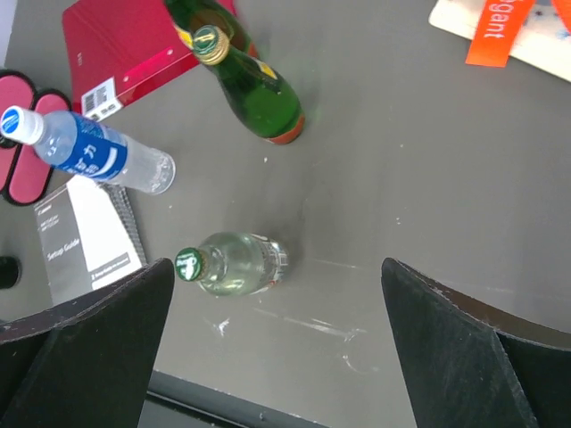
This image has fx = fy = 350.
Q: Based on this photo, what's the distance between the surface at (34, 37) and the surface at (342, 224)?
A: 68.5 centimeters.
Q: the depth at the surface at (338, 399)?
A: 38.6 centimeters.
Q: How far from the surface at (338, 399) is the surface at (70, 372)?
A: 36.8 centimeters.
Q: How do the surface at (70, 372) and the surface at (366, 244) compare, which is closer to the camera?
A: The surface at (70, 372).
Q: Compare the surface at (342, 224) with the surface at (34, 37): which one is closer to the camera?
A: The surface at (342, 224).
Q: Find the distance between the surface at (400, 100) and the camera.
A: 40.3 centimeters.
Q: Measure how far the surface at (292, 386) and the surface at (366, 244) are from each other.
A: 18.6 centimeters.
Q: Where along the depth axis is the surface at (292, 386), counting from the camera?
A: 40.6 centimeters.
